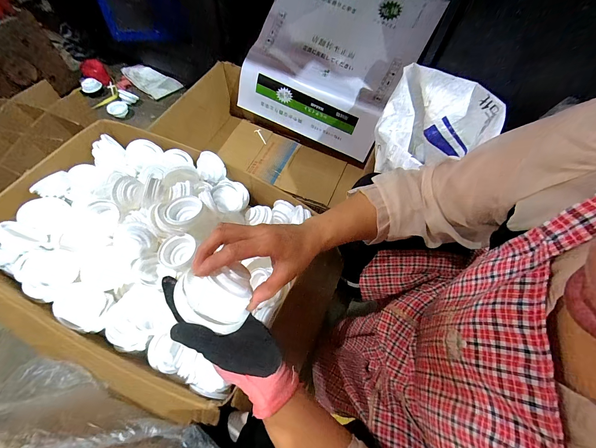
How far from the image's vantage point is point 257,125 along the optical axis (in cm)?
121.0

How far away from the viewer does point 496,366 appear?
21.5cm

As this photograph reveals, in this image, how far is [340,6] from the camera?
0.986 m

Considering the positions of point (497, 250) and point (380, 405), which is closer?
point (497, 250)

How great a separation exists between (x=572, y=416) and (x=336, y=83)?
1023 mm

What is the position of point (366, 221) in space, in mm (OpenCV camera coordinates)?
(93, -4, 360)

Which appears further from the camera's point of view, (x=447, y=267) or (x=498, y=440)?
(x=447, y=267)

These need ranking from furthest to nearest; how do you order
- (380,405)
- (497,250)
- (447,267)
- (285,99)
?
1. (285,99)
2. (447,267)
3. (380,405)
4. (497,250)

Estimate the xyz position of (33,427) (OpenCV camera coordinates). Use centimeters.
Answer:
(-40.2, 30.8, 39.9)

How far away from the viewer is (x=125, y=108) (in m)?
1.162

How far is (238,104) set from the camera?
1.064 meters

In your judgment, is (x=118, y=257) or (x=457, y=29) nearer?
(x=118, y=257)

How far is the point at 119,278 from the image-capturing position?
55.2 cm

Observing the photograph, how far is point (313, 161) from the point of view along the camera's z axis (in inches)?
44.08

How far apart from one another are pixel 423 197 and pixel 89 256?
651 mm

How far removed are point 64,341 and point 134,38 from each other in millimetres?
1301

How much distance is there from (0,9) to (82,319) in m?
1.201

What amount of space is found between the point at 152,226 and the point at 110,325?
20.5 centimetres

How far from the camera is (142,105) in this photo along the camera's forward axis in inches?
47.72

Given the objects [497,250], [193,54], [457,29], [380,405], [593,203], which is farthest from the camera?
[193,54]

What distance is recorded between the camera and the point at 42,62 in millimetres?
1069

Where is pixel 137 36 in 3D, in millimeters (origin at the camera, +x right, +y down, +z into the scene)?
(-707, -828, 1159)

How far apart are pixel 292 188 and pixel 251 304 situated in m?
0.822
